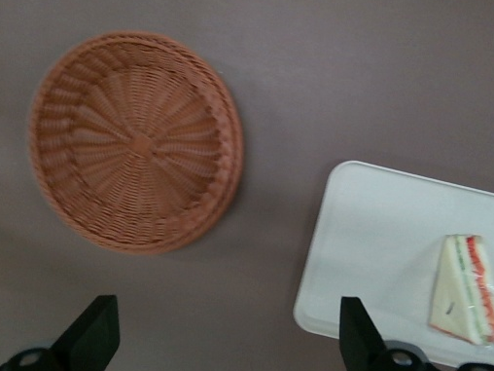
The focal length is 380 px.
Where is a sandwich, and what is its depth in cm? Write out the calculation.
Position in the image: (470, 290)
Endpoints: (466, 236), (466, 340)
Span in pixels = 340 - 236 = 104 px
Physical span ≈ 13.6 cm
Distance = focal length · physical span / span in pixels = 380 · 13.6 / 104 = 49.7 cm
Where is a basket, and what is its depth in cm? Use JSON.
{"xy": [137, 141], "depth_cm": 53.7}
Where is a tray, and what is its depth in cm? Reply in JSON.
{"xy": [373, 243], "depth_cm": 54.3}
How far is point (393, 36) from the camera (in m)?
0.500
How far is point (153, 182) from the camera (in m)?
0.544
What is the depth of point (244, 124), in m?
0.531
